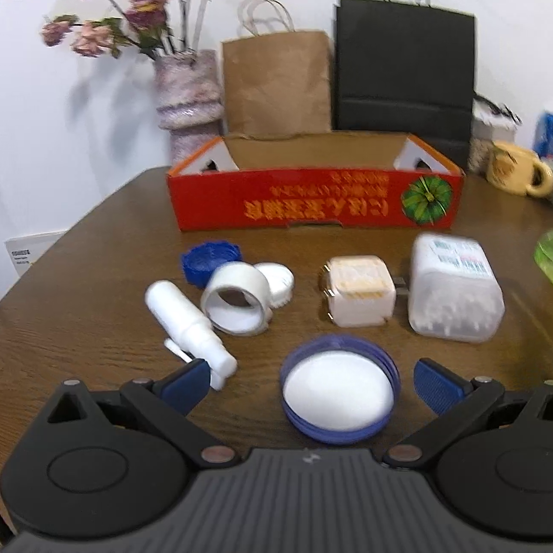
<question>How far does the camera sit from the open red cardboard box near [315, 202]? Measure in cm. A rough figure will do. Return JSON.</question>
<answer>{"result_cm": 33}</answer>
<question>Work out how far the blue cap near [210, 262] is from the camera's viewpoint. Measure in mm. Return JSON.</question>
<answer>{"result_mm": 273}</answer>
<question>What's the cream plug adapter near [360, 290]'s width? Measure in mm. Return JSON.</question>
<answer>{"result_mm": 47}</answer>
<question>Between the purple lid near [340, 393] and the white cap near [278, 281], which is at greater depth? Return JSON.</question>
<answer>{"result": "white cap"}</answer>
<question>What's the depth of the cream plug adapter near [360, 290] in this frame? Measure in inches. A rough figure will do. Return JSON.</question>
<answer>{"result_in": 8}</answer>
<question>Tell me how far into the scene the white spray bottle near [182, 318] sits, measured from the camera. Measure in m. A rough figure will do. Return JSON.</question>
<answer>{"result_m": 0.20}</answer>
